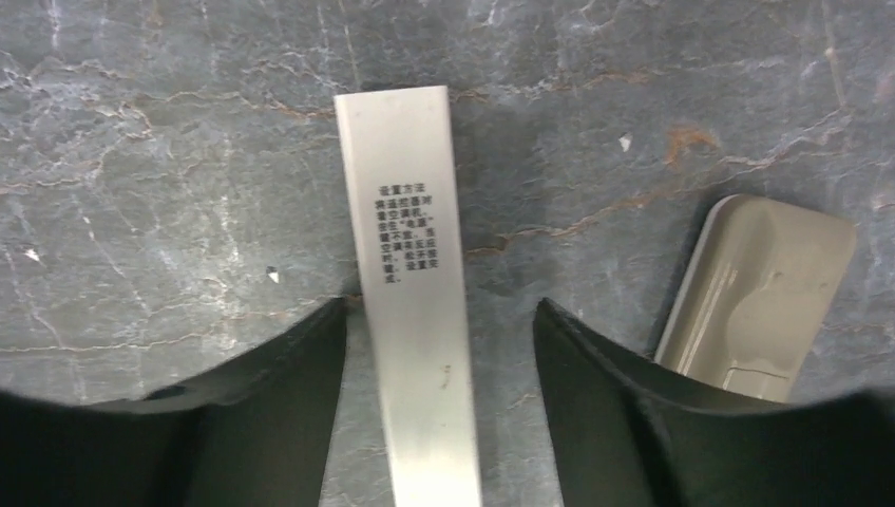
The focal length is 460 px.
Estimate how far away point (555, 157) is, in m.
0.148
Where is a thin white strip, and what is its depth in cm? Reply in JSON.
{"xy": [393, 121], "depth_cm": 11.6}
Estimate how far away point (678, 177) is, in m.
0.154
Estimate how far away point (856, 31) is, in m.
0.147
